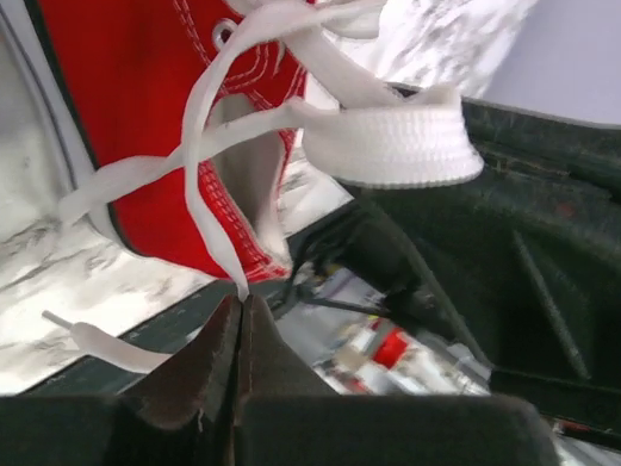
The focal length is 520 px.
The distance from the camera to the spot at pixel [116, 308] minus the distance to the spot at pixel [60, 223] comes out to 7.1 cm.
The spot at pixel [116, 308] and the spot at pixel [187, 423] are 23.7 cm apart.
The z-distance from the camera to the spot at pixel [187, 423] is 4.3 cm.
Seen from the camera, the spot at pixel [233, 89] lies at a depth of 13.6 cm.
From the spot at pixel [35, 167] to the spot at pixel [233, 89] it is 7.8 cm.
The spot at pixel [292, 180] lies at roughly 34.8 cm from the camera.
